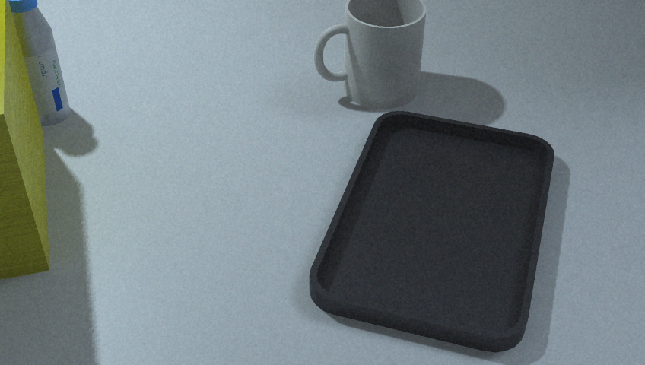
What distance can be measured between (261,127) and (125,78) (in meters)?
0.184

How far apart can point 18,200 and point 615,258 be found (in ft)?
1.698

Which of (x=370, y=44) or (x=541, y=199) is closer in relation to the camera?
(x=541, y=199)

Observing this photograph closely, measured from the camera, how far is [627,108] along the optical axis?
0.938 meters

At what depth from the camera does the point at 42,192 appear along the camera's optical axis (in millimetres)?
793

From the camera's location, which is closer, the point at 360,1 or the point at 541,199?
the point at 541,199

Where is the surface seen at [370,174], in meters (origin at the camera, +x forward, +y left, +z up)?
(0.845, -0.048, 0.008)

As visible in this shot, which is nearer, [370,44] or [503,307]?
[503,307]

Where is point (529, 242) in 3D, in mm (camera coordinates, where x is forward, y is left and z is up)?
(773, -188, -55)

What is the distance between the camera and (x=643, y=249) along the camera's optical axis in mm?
773

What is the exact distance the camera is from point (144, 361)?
67.4 cm

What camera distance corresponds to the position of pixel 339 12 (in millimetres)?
1092

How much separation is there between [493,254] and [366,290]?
123 millimetres

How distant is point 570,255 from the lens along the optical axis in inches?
30.18

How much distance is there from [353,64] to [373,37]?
4.7 cm

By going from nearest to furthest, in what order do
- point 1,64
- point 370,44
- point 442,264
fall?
point 1,64
point 442,264
point 370,44

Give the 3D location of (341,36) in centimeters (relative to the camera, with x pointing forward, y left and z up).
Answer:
(104.8, -2.4, 18.0)

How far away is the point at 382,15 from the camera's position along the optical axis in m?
0.951

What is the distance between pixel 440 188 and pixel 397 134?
92 mm

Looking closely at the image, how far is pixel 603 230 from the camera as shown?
0.791m

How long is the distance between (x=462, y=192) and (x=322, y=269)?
17.0 centimetres

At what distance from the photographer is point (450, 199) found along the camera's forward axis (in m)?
0.817

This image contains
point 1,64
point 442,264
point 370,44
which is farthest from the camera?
point 370,44
